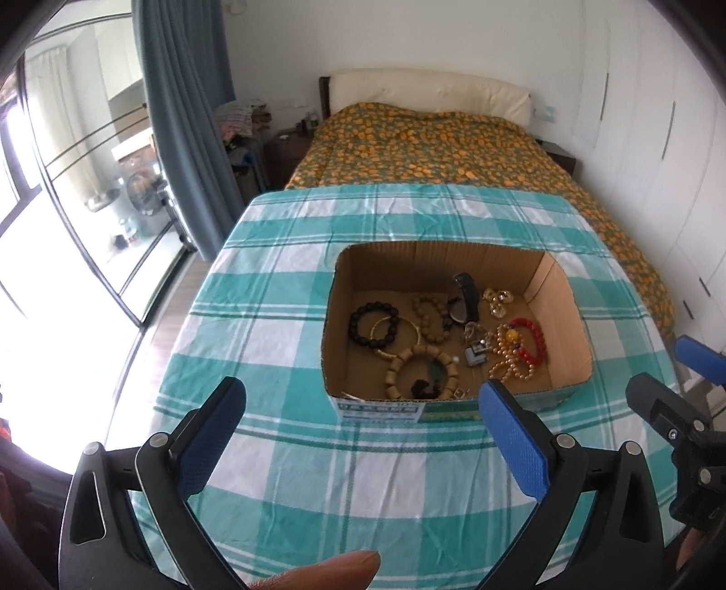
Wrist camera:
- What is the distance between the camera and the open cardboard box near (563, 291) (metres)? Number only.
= 0.294
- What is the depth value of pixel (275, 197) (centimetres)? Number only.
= 65.9
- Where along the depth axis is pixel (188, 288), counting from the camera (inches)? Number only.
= 62.5
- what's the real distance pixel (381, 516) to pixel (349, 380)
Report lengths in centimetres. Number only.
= 16.5
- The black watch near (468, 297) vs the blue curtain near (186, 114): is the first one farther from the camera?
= no
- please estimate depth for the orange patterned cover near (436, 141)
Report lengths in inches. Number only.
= 63.4
